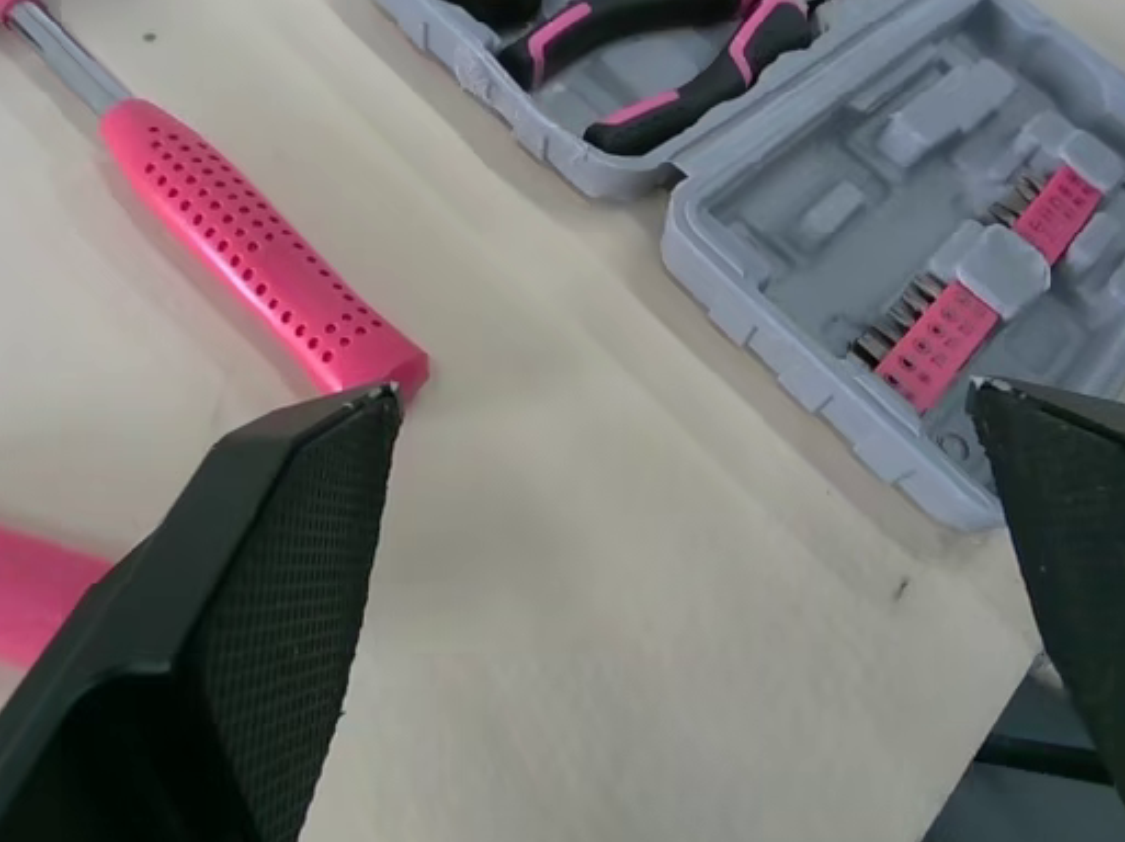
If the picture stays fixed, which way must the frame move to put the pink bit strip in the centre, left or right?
Right
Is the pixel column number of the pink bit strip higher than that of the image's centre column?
Yes
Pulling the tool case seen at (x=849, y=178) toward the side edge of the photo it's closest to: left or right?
Right
